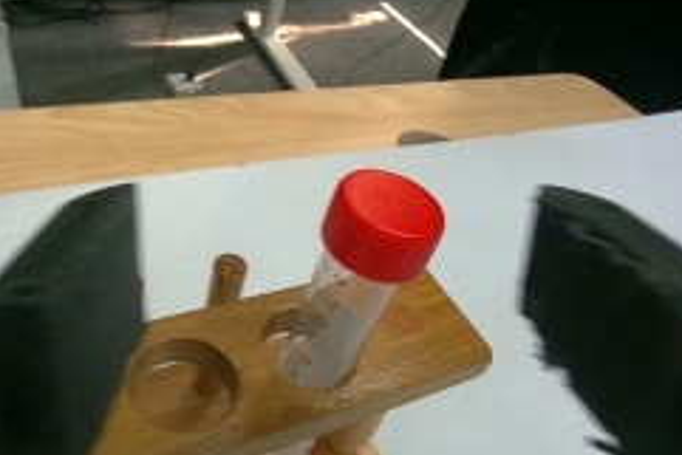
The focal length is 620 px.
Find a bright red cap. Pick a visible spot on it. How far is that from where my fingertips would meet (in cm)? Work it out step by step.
Where the fingertips would meet: at (333, 242), depth: about 11.2 cm
Bright red cap: at (383, 221), depth: about 10.6 cm
Forward = object depth - fingertip depth = 10.6 - 11.2 = -0.6 cm
Right of the fingertips: about 0.8 cm
Down from the fingertips: about -0.4 cm
Total distance = sqrt(forward^2 + right^2 + down^2) = sqrt((-0.6)^2 + 0.8^2 + (-0.4)^2) = 1.1 cm
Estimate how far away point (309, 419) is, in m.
0.13
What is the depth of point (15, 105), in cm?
128.4
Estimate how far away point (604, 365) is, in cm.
7.5
